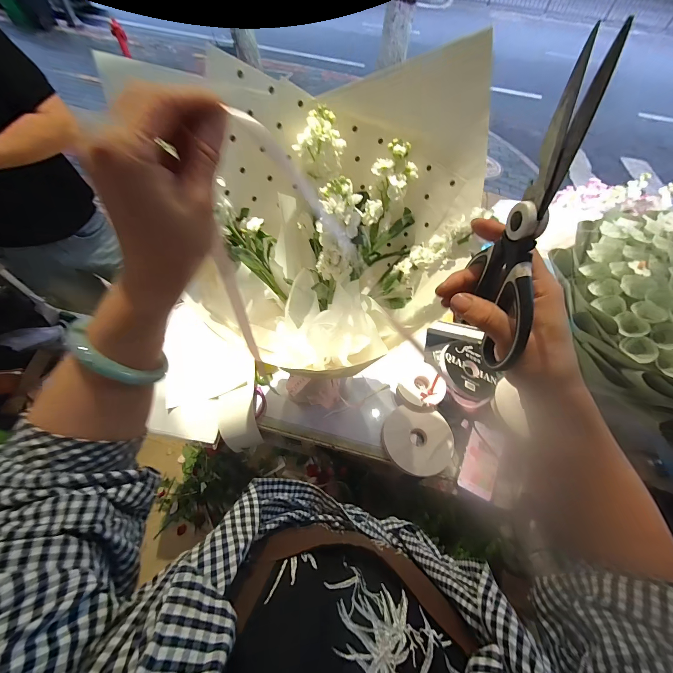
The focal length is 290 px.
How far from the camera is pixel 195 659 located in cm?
14.5

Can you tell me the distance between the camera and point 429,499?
0.694 meters

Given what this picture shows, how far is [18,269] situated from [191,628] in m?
1.231

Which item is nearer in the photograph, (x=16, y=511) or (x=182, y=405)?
(x=16, y=511)

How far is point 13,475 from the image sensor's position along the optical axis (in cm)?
19.1

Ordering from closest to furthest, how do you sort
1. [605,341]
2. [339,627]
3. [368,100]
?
[339,627] → [368,100] → [605,341]

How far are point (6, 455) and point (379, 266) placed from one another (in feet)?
1.510

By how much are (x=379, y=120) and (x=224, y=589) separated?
19.67 inches

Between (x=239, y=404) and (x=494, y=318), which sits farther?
(x=239, y=404)

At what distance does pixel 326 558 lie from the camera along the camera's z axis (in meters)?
0.254

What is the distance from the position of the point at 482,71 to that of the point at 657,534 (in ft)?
1.502

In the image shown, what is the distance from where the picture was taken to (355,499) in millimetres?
1121

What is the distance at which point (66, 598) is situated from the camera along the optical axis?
0.158 metres

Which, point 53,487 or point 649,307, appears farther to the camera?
point 649,307

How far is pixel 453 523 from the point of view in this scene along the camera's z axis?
0.690m

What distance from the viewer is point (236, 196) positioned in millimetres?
376

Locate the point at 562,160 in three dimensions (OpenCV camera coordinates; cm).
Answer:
(12.9, -10.1, 16.4)

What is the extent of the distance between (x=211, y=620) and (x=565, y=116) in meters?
0.345

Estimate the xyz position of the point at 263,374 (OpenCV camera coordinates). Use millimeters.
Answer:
(-174, 91, 680)

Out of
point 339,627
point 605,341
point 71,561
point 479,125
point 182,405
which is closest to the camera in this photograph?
point 71,561

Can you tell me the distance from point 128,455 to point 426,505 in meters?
0.667

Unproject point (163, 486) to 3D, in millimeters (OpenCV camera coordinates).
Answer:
(-724, 627, 1198)

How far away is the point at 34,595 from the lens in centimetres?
15.7
